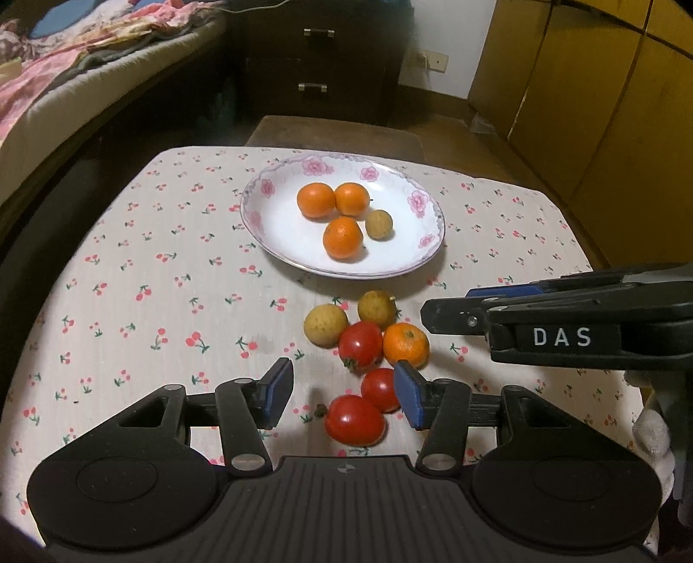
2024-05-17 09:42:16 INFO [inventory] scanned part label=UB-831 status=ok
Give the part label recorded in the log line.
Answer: UB-831
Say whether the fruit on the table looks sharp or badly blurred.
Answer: Fairly sharp
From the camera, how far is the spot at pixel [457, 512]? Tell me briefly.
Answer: Close to 4.6 cm.
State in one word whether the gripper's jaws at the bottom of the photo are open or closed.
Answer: Open
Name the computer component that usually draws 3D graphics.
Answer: The GPU (graphics card)
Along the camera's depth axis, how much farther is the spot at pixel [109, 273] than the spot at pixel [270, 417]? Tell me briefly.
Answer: By about 12.9 cm.
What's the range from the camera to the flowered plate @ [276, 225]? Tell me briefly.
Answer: Somewhere near 28.6 cm.
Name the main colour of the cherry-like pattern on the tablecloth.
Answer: Red
